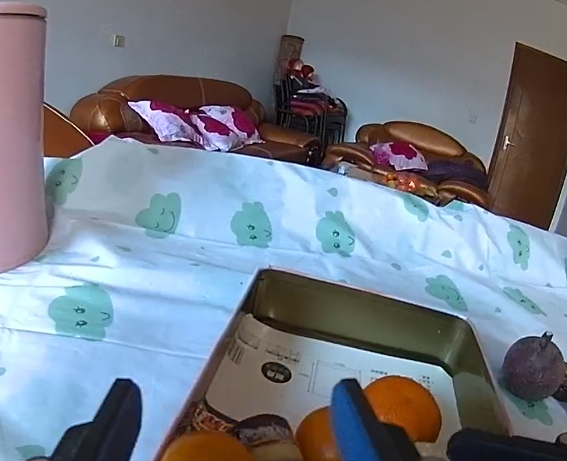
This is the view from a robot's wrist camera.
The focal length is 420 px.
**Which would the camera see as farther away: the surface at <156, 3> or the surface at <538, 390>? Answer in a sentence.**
The surface at <156, 3> is the more distant one.

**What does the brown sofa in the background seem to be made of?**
Shiny brown leather or imitation leather

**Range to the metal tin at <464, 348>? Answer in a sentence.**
That's 25.1 cm.

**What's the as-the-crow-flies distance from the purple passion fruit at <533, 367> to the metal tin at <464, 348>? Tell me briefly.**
About 6.0 cm apart.

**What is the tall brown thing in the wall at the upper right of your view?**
A door

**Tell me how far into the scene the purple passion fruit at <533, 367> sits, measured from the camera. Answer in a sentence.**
I'd say 24.4 cm.

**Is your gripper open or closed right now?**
My gripper is open, with its fingers spread apart.

